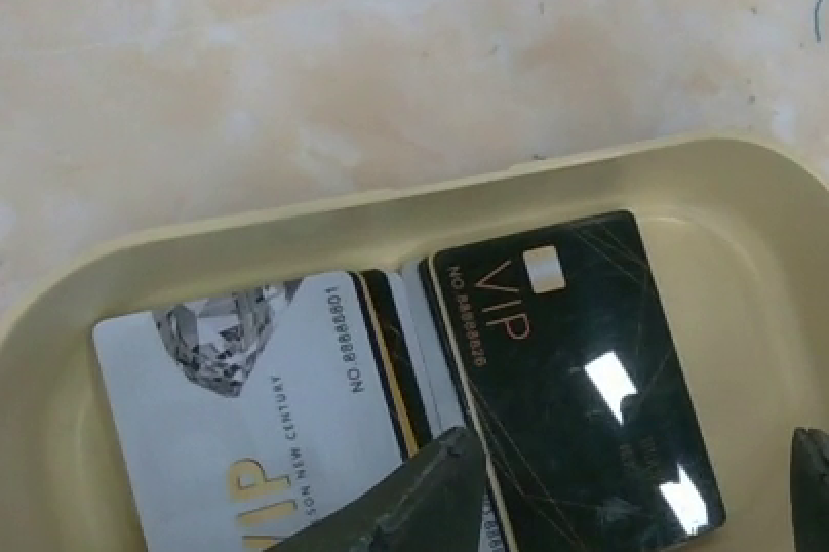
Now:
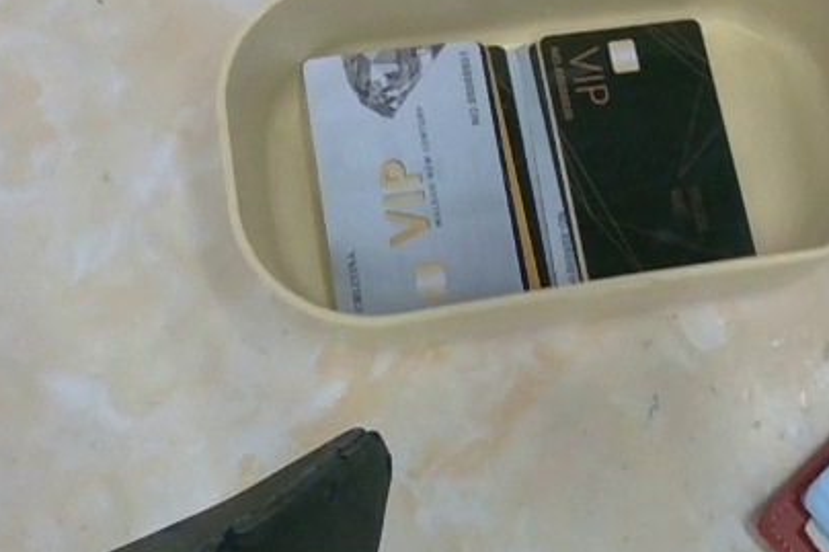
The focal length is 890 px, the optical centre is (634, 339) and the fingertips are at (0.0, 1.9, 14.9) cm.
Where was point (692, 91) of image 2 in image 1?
[633, 307]
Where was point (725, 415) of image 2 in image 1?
out of view
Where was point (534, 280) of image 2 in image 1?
out of view
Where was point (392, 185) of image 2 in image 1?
[248, 497]
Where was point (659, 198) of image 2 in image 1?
[606, 458]
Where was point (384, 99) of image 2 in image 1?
[223, 370]
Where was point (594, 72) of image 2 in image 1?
[508, 296]
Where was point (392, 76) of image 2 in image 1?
[232, 335]
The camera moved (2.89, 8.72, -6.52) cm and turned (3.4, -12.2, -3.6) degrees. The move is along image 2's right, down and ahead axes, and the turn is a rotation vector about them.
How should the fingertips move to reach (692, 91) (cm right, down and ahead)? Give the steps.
Same point in image 1: (633, 307)
Lens distortion: small
Corrected for the turn = (633, 307) rotated by (-3.4, 12.2, 3.6) degrees = (826, 366)
Shift in y = 366 - 91 = 275 px
Pixels from centre = 366 - 339 = 27 px
Depth = (focal length · move down - pixels from centre · move ahead) / shift = (890 · 8.72 - 27 · (-6.52)) / 275 = (7760.8 - (-176.04)) / 275 = 7936.84 / 275 = 28.9 cm
Right of the camera = (x - centre x) · depth / focal length = (692 - 634) · 28.9 / 890 = 1.9 cm
Down from the camera = (y - centre y) · depth / focal length = (91 - 339) · 28.9 / 890 = -8.1 cm
Offset = (right, down, depth) - fingertips = (1.9, -8.1, 28.9) - (0.0, 1.9, 14.9) = (1.9, -10.0, 14.0) cm
Between the fingers? no
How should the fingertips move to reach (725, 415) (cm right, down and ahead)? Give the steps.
Same point in image 1: out of view, so can't triangulate
Depth ≈ 27.9 cm
Right of the camera = (x - centre x) · depth / focal length = (725 - 634) · 27.9 / 890 = 2.9 cm
Down from the camera = (y - centre y) · depth / focal length = (415 - 339) · 27.9 / 890 = 2.4 cm
Offset = (right, down, depth) - fingertips = (2.9, 2.4, 27.9) - (0.0, 1.9, 14.9) = (2.9, 0.5, 13.0) cm
Between the fingers? no
